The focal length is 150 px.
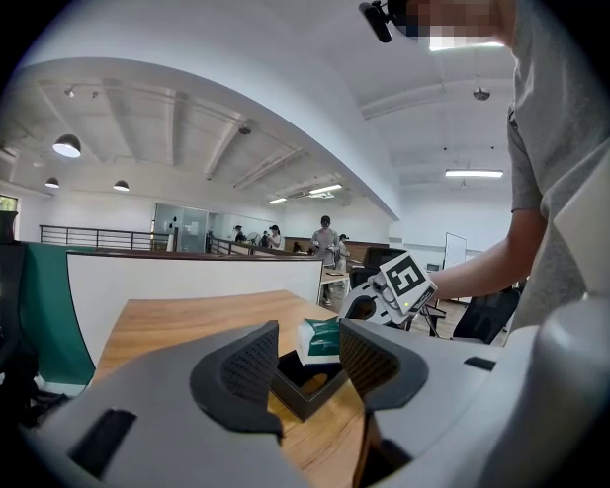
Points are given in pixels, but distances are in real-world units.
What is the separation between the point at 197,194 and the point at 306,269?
567.5 cm

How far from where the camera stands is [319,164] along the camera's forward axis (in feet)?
12.766

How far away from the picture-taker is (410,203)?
3709mm

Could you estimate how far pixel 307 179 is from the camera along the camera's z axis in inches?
194.47

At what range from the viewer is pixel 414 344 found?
46 millimetres

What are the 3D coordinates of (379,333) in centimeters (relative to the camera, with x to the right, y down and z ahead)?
(3.7, 4.5, 6.4)

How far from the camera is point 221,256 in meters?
0.837

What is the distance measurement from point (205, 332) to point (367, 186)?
2.537 meters

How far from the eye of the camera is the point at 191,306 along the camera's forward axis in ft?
1.999

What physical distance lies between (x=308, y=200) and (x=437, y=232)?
4491mm

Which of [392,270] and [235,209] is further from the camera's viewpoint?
[235,209]

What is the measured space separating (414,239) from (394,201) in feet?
4.283

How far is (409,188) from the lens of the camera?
146.62 inches

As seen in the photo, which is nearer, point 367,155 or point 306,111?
point 306,111

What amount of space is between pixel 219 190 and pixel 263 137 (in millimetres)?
3199

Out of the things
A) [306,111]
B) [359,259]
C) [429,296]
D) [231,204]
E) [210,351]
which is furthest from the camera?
[231,204]

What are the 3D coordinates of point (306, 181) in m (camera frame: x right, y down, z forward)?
(0.064, -2.182, 4.948)

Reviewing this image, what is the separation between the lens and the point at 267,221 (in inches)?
225.66

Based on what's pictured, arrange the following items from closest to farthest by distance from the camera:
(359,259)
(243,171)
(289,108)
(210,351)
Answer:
(210,351) < (289,108) < (359,259) < (243,171)

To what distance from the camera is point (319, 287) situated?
58.07 inches

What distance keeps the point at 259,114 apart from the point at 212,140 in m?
3.545

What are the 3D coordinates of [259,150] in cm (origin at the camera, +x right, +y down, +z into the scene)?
(-125.3, -257.2, 363.6)

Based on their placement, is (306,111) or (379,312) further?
(306,111)
